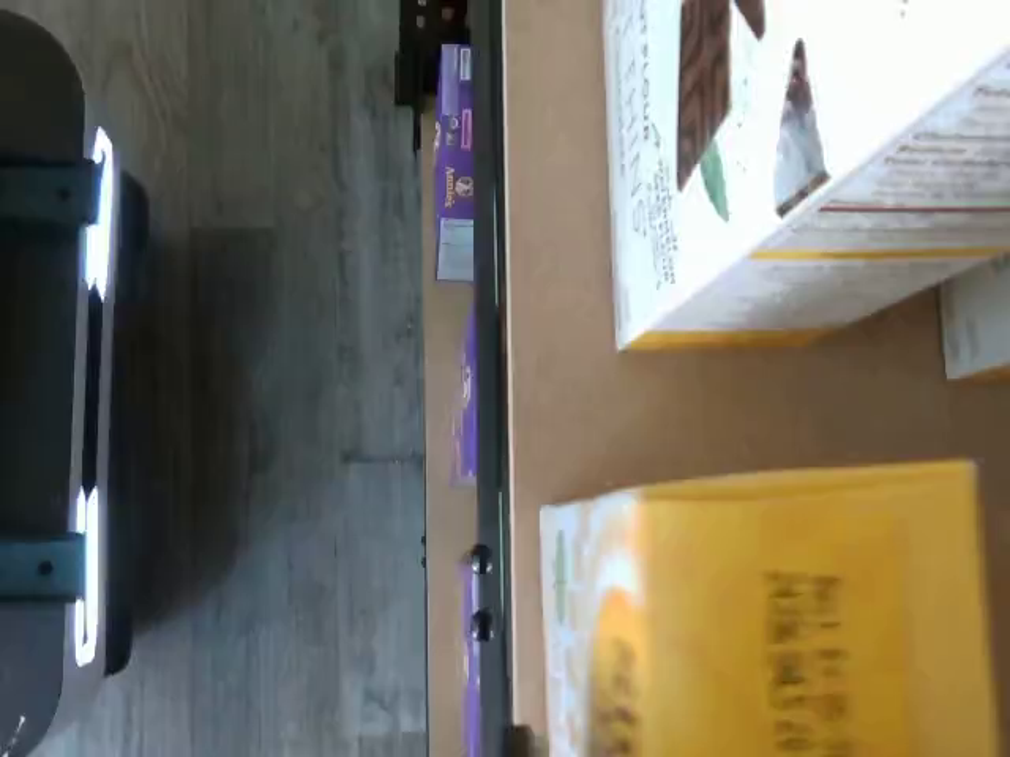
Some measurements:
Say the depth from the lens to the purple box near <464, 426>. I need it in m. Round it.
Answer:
0.76
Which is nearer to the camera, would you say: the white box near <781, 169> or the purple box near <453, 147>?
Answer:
white box
